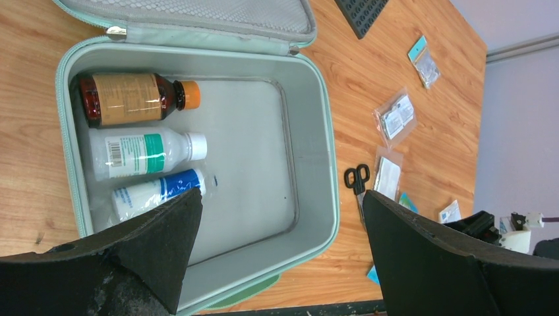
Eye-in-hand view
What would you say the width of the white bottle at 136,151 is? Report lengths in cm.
4.1 cm

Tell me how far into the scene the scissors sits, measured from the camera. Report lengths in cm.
48.2 cm

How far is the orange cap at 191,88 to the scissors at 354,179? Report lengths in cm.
30.9 cm

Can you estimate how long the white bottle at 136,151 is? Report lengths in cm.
9.8 cm

